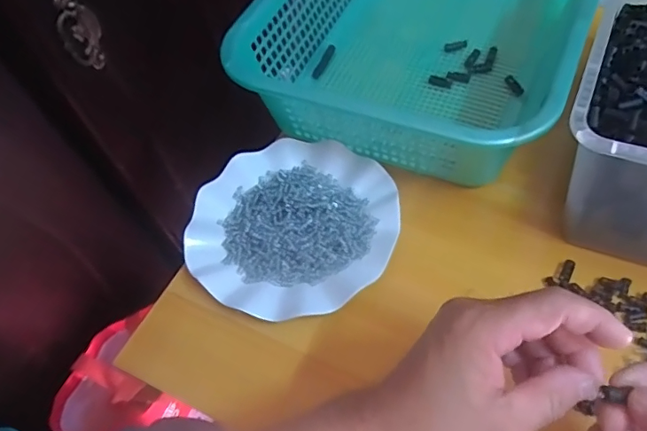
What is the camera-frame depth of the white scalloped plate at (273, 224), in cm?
45.5
